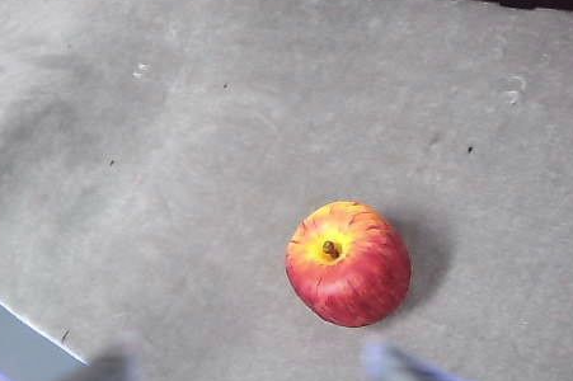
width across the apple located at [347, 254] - 74 mm
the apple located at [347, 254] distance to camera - 321 mm
